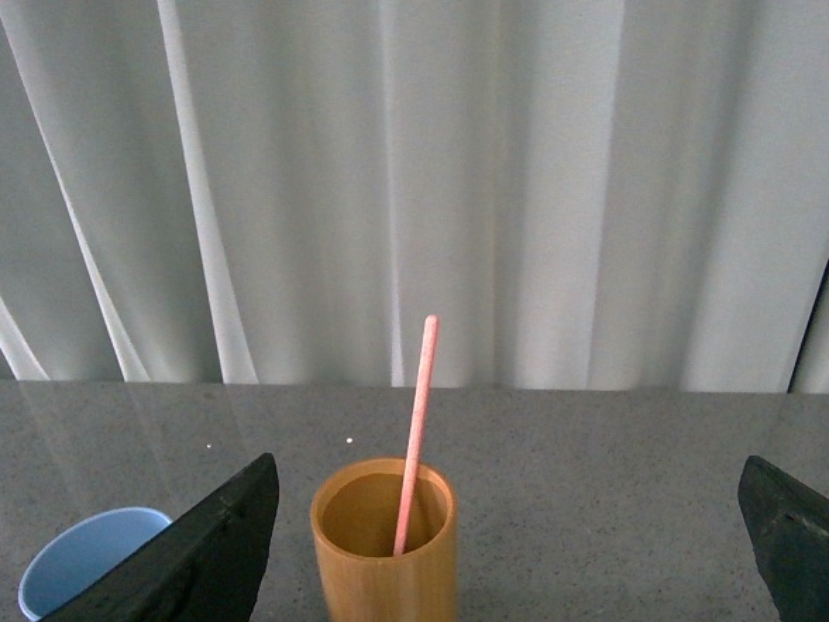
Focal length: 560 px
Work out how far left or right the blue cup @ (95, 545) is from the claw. I'd say 0.228 m to the left.
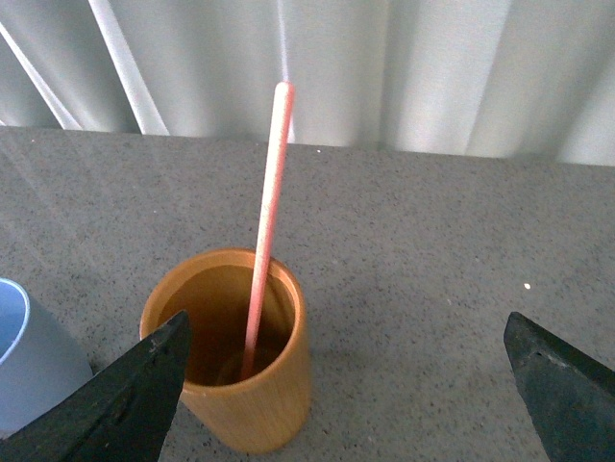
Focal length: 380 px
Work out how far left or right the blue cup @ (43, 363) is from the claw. I'd say 0.170 m to the left.
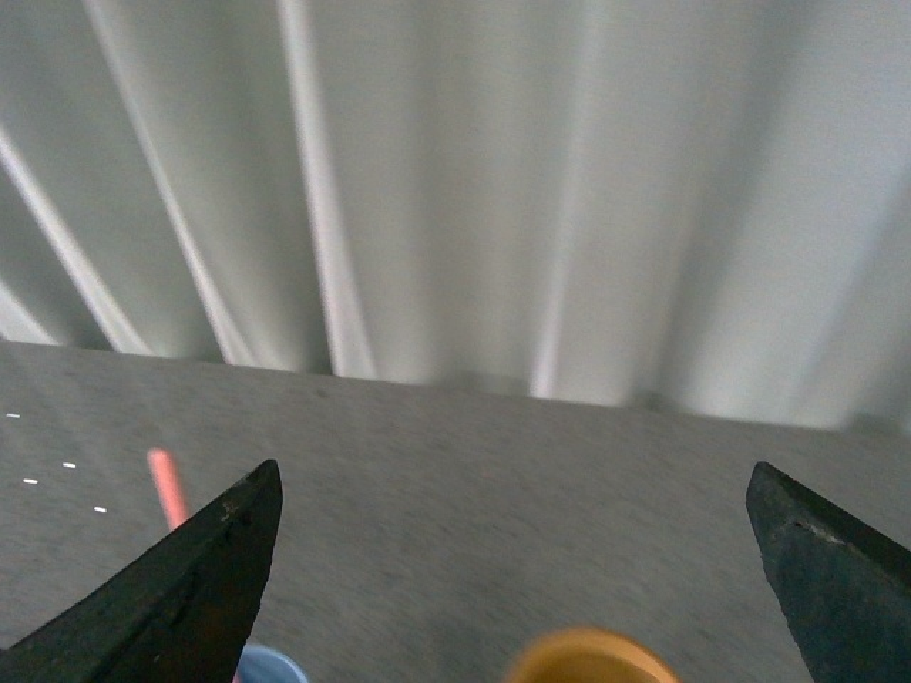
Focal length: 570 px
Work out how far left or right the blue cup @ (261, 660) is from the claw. I'd say 0.104 m to the left.
